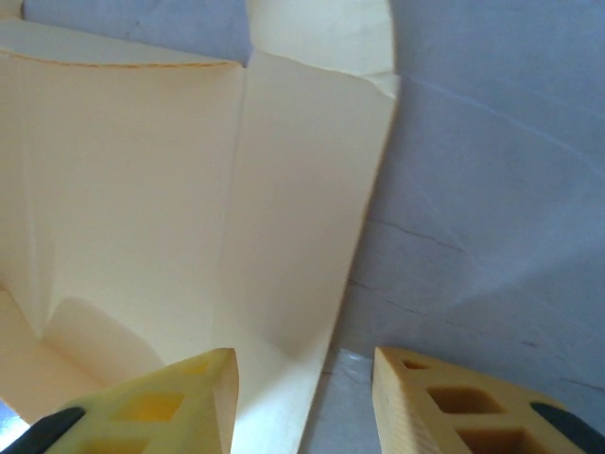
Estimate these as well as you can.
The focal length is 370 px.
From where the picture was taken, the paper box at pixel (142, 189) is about twelve centimetres away.
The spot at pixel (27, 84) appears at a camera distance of fourteen centimetres.
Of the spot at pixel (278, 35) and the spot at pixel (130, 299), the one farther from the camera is the spot at pixel (130, 299).
